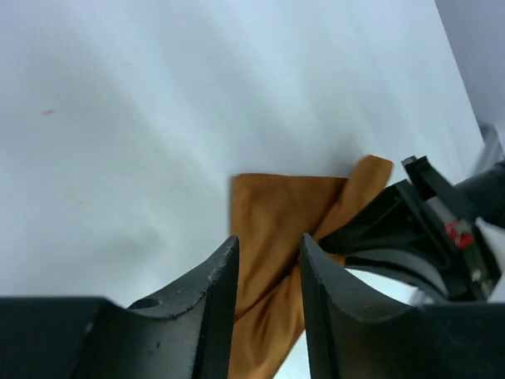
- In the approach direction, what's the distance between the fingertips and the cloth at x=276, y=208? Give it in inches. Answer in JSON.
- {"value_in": 3.3}
